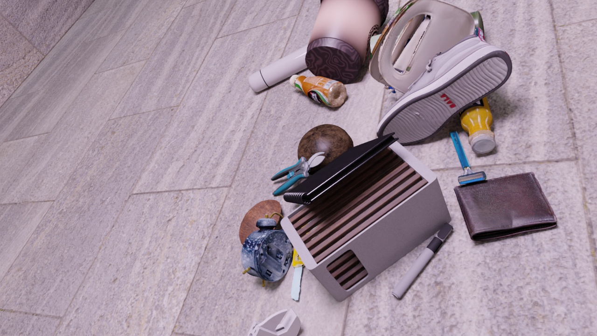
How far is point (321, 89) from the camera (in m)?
0.99
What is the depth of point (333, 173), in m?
0.72
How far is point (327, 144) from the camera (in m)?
0.86
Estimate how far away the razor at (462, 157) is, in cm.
73.1
